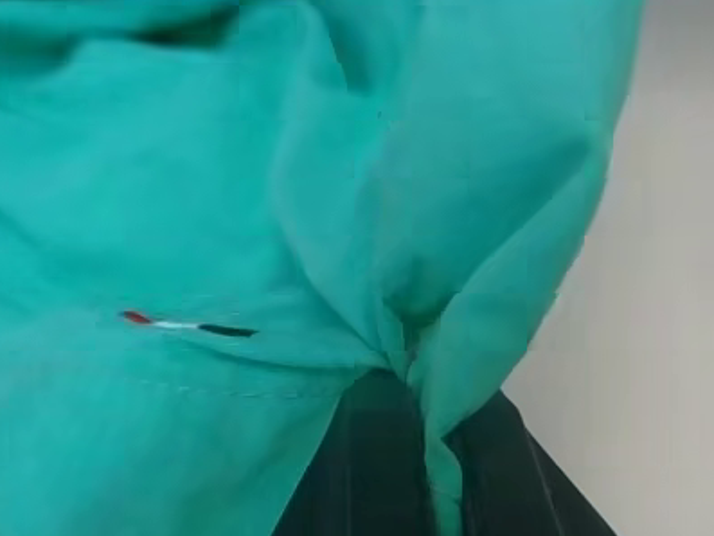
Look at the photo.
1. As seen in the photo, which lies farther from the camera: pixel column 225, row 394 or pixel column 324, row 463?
Pixel column 225, row 394.
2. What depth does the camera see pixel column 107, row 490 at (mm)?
Approximately 94 mm.
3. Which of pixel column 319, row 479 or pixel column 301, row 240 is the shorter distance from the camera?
Pixel column 319, row 479.
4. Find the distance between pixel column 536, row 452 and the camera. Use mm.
Approximately 69 mm.
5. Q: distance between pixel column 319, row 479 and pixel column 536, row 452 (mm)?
Approximately 22 mm.
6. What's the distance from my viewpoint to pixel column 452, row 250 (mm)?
Approximately 80 mm.
